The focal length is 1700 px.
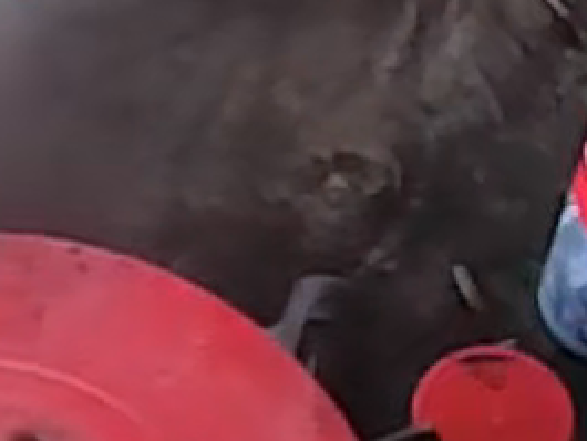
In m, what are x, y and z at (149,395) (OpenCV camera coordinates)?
(-0.052, 0.063, 0.620)

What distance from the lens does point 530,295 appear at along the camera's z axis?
0.781 meters

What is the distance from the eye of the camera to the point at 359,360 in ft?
2.442

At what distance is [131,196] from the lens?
79.8 centimetres

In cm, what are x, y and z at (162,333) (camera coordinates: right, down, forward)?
(-4.9, 4.2, 63.6)

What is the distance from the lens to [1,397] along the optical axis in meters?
0.616

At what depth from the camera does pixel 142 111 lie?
82.0 cm

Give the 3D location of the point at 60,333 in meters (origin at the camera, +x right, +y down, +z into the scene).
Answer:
(-0.087, 0.042, 0.634)

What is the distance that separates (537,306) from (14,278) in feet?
0.826

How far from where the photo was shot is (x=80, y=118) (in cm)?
81.2

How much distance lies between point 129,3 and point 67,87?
58 mm

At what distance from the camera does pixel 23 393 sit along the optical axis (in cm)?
61.8

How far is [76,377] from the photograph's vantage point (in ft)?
2.047

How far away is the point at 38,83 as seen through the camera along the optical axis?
0.816 meters

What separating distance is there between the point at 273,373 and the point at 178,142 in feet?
0.704
